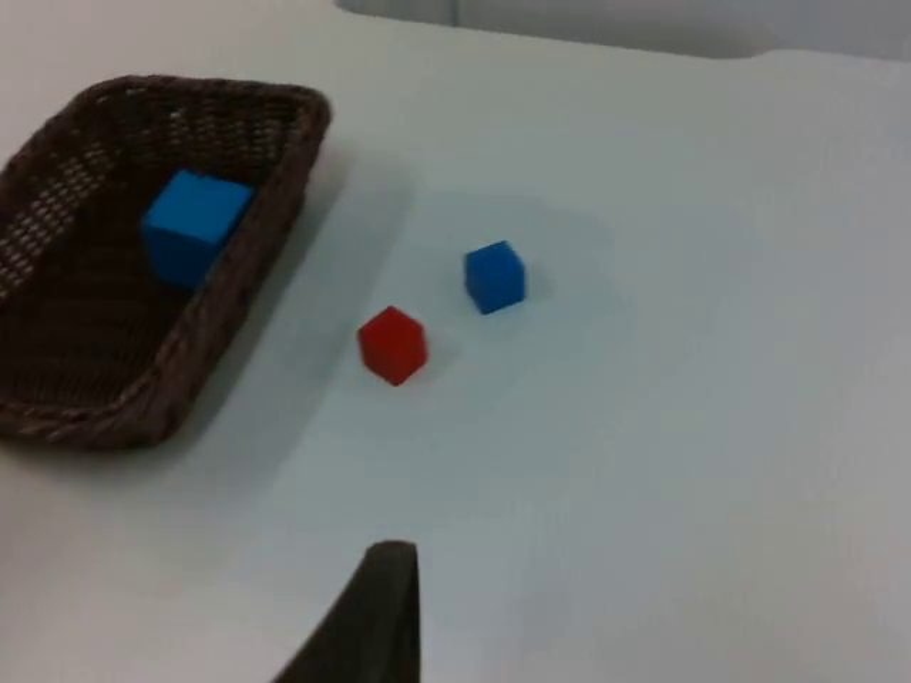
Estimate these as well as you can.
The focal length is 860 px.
### How much jaw opening does the red block at (390,345) require?
39 mm

### What is the depth value of the red block at (390,345)?
488 mm

### Does the small blue block at (493,273) stretch wider than 53 mm? Answer yes or no.
No

### The large blue block at (194,221) is how far from the camera?
513 mm

